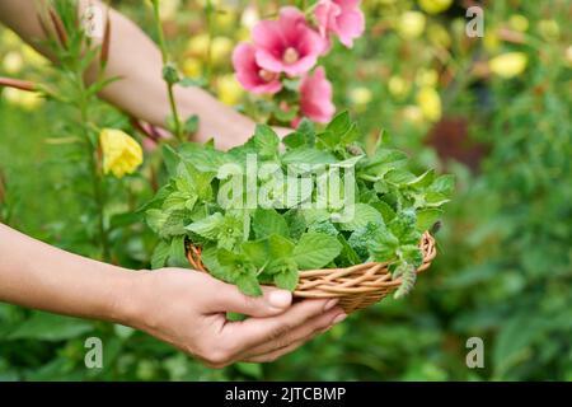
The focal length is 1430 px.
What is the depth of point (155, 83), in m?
1.45
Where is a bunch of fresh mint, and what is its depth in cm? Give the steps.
Location: (295, 207)
Edge pixels: (145, 210), (448, 200)
Size in the image = √((448 - 145)² + (210 - 200)²) = 303 px
Real size ≈ 25.2 cm
Distance = focal length × real size / size in the image = 1430 × 25.2 / 303 = 118.9 cm
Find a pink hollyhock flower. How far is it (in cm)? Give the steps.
Location: (287, 43)
Edge pixels: (253, 33), (320, 52)
Size in the image = √((320 - 253)² + (52 - 33)²) = 70 px
Real size ≈ 6.8 cm
Distance = focal length × real size / size in the image = 1430 × 6.8 / 70 = 138.9 cm
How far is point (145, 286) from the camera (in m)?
1.18
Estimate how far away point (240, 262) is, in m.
1.15
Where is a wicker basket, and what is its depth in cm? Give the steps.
Location: (345, 280)
Edge pixels: (195, 267), (429, 265)
Size in the image = √((429 - 195)² + (267 - 265)²) = 234 px
Real size ≈ 18.7 cm
Distance = focal length × real size / size in the image = 1430 × 18.7 / 234 = 114.3 cm
